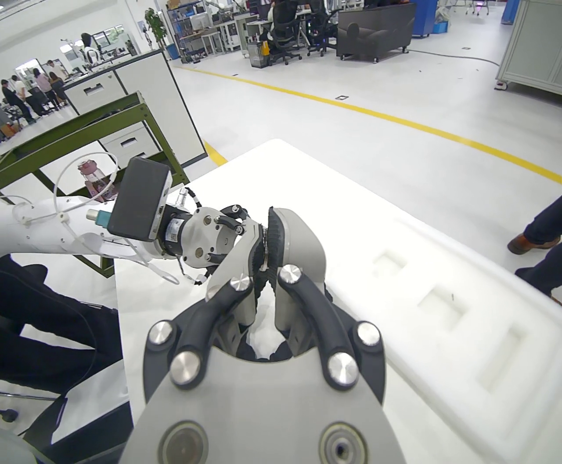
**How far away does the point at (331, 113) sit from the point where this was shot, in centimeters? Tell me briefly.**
The distance between the lens and the point at (331, 113) is 222.7 centimeters.

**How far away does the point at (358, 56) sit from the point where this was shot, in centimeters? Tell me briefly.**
The distance between the lens and the point at (358, 56) is 353.2 centimeters.

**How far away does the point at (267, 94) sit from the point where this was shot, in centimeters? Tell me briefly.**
The distance between the lens and the point at (267, 94) is 304.5 centimeters.

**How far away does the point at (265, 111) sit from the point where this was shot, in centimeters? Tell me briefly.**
The distance between the lens and the point at (265, 111) is 263.9 centimeters.

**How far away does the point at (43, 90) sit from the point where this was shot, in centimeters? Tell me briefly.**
The distance between the lens and the point at (43, 90) is 428.3 centimeters.

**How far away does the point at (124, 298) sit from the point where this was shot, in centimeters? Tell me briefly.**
The distance between the lens and the point at (124, 298) is 43.8 centimeters.

